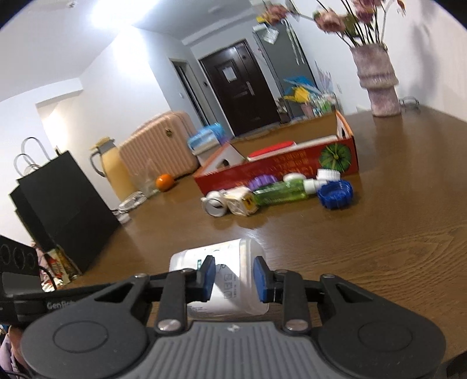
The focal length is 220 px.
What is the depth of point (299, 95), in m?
2.394
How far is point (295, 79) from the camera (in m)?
2.306
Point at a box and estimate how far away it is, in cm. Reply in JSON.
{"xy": [227, 169], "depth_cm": 41.3}
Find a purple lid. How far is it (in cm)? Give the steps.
Pixel: (263, 180)
Edges: (248, 187), (274, 176)
Size in pixels = √((274 - 248)² + (187 - 176)²) = 28 px
True size ≈ 4.9 cm
Depth = focal length × true size / size in pixels = 220 × 4.9 / 28 = 38.5 cm
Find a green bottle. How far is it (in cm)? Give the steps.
Pixel: (279, 192)
Edges: (288, 181), (292, 201)
Size in pixels = √((292 - 288)² + (201 - 181)²) = 20 px
True size ≈ 3.2 cm
Depth = focal length × true size / size in pixels = 220 × 3.2 / 20 = 35.2 cm
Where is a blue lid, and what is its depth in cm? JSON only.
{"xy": [334, 195], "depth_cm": 28.3}
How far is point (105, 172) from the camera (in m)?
0.830
